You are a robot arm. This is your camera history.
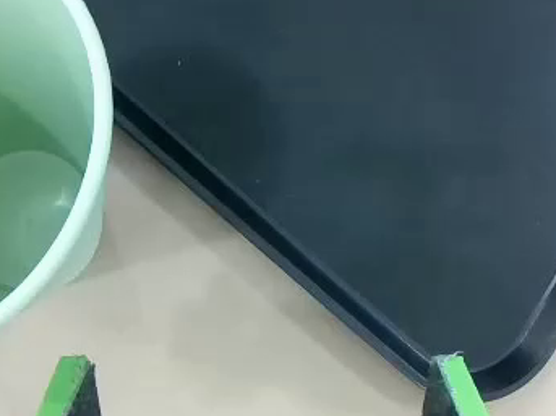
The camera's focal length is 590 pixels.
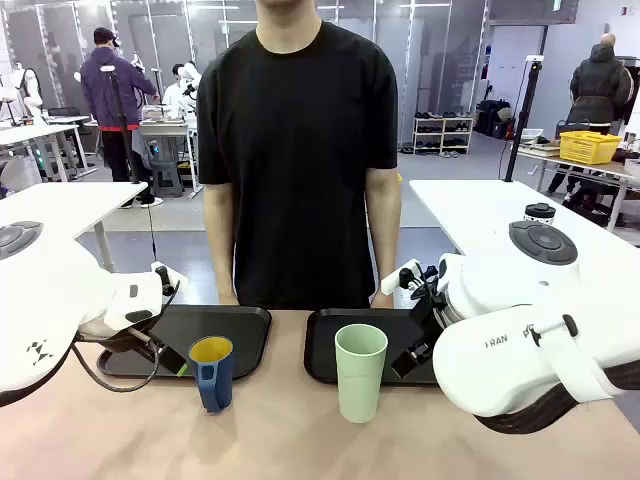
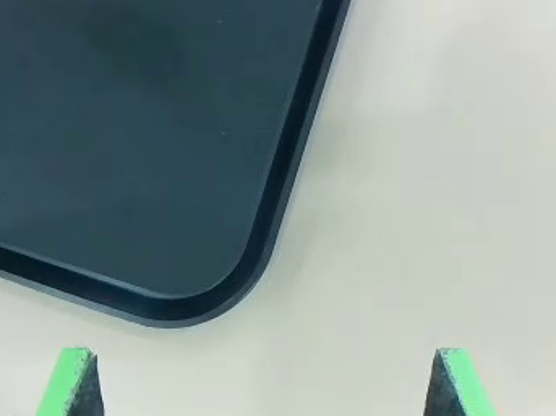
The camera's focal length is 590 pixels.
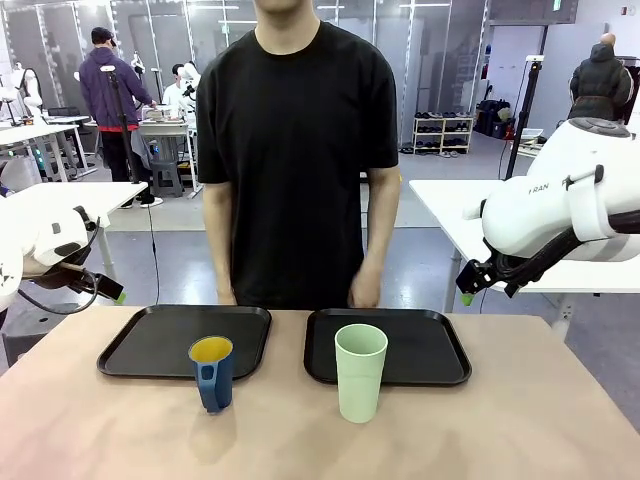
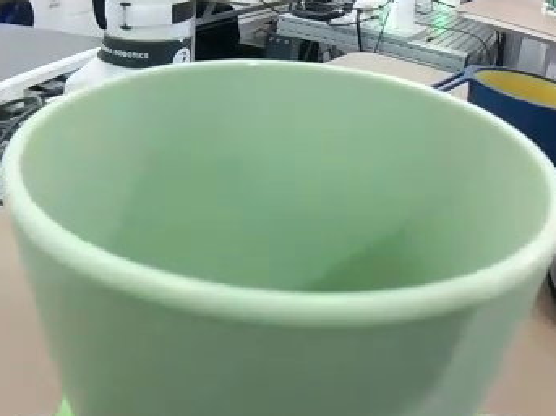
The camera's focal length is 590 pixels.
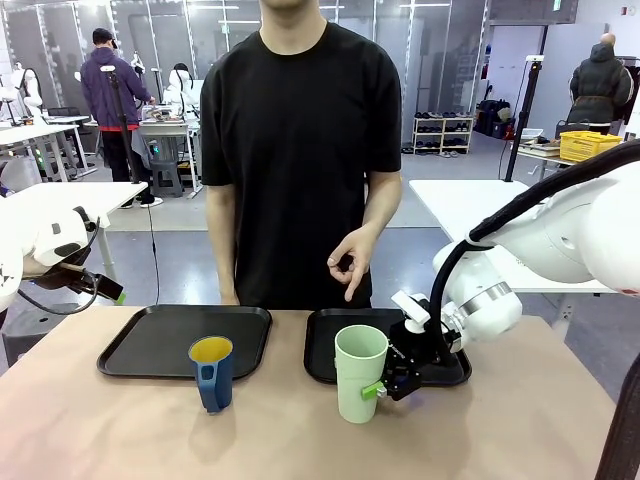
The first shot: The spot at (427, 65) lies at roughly 29.8 cm from the camera.
